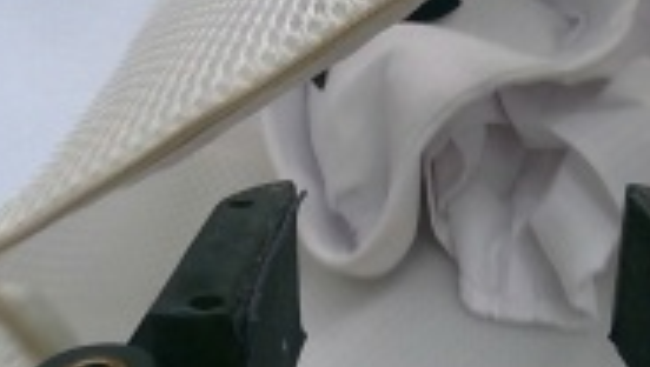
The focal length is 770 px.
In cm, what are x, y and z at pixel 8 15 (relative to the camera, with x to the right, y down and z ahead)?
(-15.1, -8.0, 38.4)

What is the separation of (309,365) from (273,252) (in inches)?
4.78

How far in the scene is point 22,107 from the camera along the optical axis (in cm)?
32.1

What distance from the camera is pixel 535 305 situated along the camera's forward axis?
0.216 meters

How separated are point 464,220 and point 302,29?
0.107m

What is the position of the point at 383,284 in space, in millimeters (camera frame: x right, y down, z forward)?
(18, 30, 228)

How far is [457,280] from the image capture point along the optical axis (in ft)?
0.744

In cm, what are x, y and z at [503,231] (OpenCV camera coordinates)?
(5.4, 1.4, 22.7)

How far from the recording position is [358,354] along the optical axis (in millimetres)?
204

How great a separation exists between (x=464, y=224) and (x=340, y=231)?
3.8 centimetres

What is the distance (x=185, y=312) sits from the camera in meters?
0.073

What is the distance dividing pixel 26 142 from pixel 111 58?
0.069m

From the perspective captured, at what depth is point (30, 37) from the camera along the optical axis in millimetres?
367

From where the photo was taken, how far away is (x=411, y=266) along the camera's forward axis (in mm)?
234

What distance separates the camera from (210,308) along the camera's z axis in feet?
0.251

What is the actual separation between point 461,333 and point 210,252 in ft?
0.456

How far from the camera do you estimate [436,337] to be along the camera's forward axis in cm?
21.0
